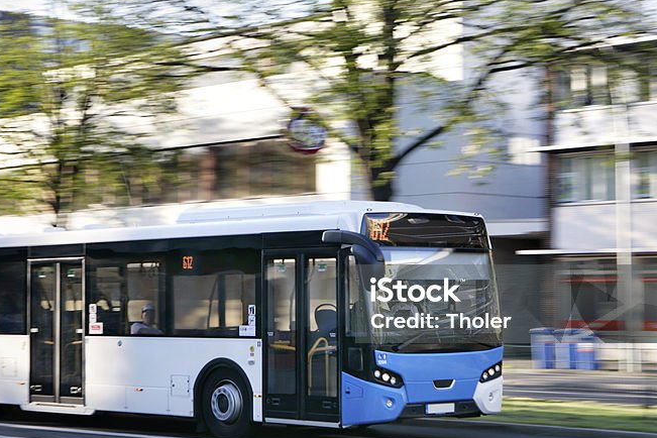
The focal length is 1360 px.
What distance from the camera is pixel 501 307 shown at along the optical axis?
18.6 m

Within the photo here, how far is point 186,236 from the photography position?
18.2 meters

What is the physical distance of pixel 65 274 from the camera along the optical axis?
19.9m

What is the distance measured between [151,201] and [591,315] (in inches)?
1131

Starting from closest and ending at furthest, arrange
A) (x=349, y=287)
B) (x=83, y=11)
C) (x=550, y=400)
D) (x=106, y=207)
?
(x=349, y=287)
(x=550, y=400)
(x=83, y=11)
(x=106, y=207)

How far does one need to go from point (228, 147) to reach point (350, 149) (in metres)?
27.7

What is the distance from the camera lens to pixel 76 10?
3126 cm

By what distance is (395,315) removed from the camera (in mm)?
16173

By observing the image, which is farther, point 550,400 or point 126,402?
point 550,400

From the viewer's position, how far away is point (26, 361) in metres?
20.3

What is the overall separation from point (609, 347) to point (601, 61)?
735cm

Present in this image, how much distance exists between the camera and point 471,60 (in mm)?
22563

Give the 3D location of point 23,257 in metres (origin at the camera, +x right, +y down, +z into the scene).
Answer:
(-4.63, 0.59, 20.52)

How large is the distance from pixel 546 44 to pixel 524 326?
6.89m

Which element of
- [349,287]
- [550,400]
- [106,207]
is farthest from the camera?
[106,207]

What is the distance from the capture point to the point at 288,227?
16973mm

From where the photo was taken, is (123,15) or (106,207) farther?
(106,207)

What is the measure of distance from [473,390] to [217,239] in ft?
12.5

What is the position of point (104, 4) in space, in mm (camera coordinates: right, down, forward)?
(-4700, -4503, 28320)

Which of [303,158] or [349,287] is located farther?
[303,158]

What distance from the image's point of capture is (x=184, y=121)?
124 ft

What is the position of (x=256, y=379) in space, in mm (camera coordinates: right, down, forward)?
(-897, 2012, 17056)

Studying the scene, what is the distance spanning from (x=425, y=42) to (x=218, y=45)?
3804mm
